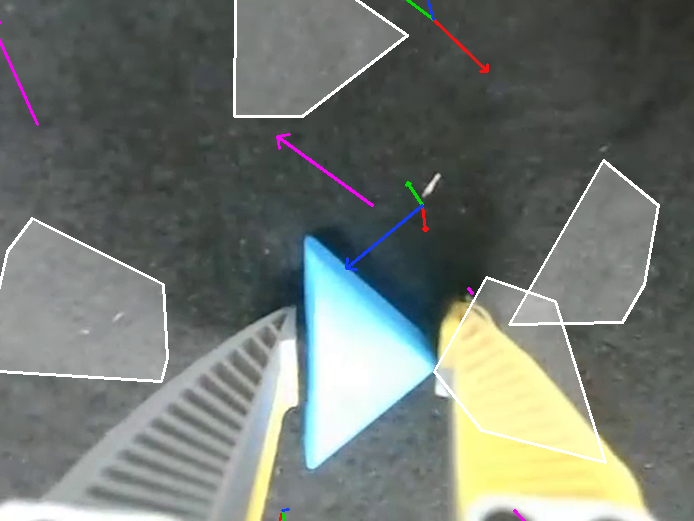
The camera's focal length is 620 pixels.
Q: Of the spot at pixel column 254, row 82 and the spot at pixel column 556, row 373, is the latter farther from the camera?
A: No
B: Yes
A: B
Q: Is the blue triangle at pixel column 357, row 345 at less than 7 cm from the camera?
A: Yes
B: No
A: B
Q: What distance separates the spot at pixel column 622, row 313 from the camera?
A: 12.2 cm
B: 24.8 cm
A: A
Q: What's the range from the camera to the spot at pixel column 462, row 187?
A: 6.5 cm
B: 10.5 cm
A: B
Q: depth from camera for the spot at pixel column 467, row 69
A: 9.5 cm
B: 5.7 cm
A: A
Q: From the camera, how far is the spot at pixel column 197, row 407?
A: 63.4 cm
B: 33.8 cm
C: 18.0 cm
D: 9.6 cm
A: D
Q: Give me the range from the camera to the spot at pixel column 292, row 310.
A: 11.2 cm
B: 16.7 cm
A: A
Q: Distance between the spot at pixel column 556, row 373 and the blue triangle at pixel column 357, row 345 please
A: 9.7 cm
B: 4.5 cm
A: B
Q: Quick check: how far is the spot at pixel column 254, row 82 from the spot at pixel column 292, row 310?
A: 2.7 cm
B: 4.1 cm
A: B
